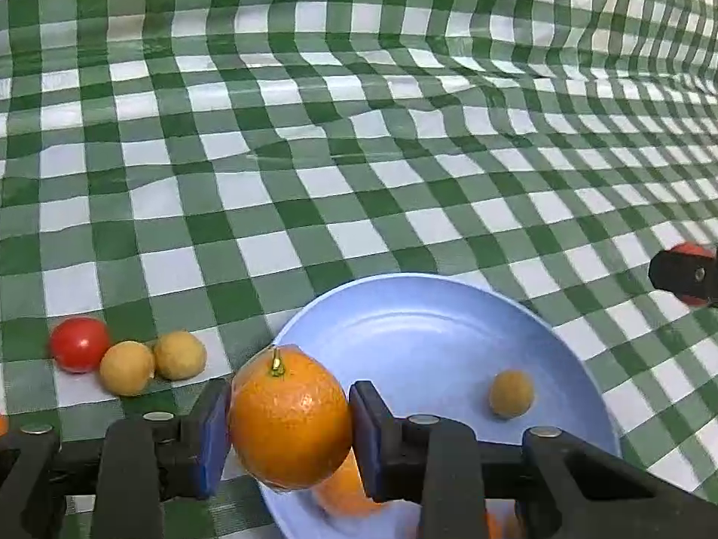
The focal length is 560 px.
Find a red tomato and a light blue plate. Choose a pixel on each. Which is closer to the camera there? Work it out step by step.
Red tomato: pixel (80, 343), depth ≈ 27.3 cm
Light blue plate: pixel (429, 335), depth ≈ 32.5 cm
Compare the depths: 27.3 < 32.5
Closer to the camera: red tomato
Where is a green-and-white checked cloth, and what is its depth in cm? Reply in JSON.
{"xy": [233, 93], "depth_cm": 46.5}
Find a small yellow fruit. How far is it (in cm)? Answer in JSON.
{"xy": [511, 394], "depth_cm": 28.5}
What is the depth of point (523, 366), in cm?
31.6
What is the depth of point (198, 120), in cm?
44.3
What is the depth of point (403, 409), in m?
0.290
